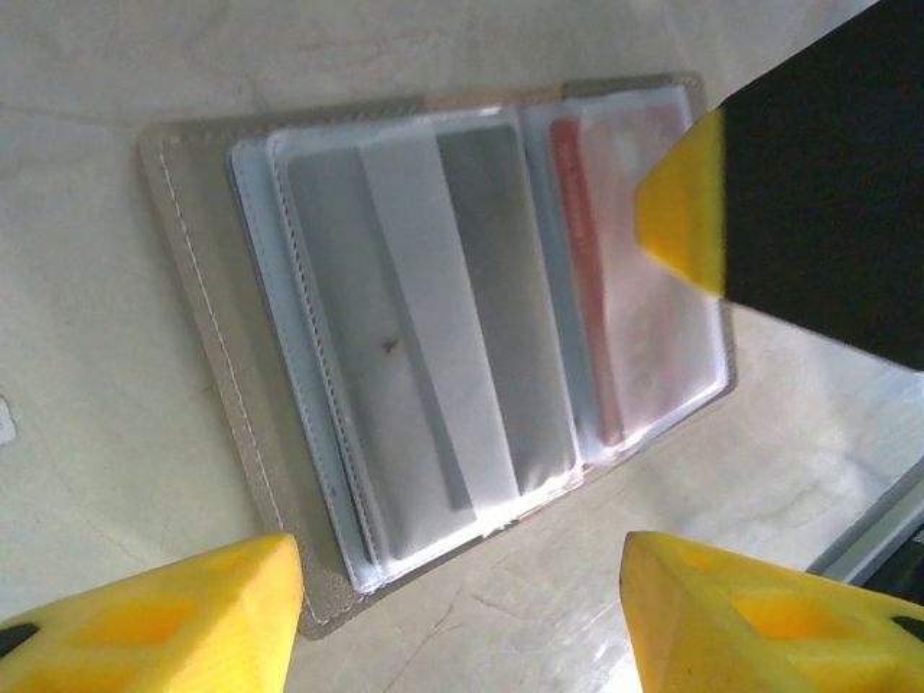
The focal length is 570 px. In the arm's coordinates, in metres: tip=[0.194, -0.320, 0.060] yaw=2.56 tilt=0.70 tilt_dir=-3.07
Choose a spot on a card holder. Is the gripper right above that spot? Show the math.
Card holder: pixel (204, 319)
Spot straight below the gripper: (372, 509)
Offset right in the image ≈ -0.031 m
Offset up in the image ≈ 0.040 m
Image right, in the arm's axes = (cos(yaw), sin(yaw)) = (cos(2.56), sin(2.56)) = (-0.836, 0.549)
Image up, in the arm's axes = (-sin(yaw), cos(yaw)) = (-0.549, -0.836)
Move = offset right · image right + offset up · image up = -0.031 · (-0.836, 0.549) + 0.040 · (-0.549, -0.836) = (0.004, -0.050) m
Target = tip + move = (0.194, -0.320) + (0.004, -0.050) = (0.198, -0.370) m
Distance to move = √(0.004² + (-0.050)²) = 0.050 m
Lined up (within 0.02 m)? 0.050 ≥ 0.02, so no
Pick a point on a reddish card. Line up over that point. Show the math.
Reddish card: pixel (578, 246)
Spot straight below the gripper: (372, 509)
Offset right in the image ≈ 0.055 m
Offset up in the image ≈ 0.058 m
Image right, in the arm's axes = (cos(yaw), sin(yaw)) = (cos(2.56), sin(2.56)) = (-0.836, 0.549)
Image up, in the arm's axes = (-sin(yaw), cos(yaw)) = (-0.549, -0.836)
Move = offset right · image right + offset up · image up = 0.055 · (-0.836, 0.549) + 0.058 · (-0.549, -0.836) = (-0.078, -0.018) m
Target = tip + move = (0.194, -0.320) + (-0.078, -0.018) = (0.116, -0.338) m
Distance to move = √((-0.078)² + (-0.018)²) = 0.080 m
Lined up already (within 0.02 m)? 0.080 ≥ 0.02, so no
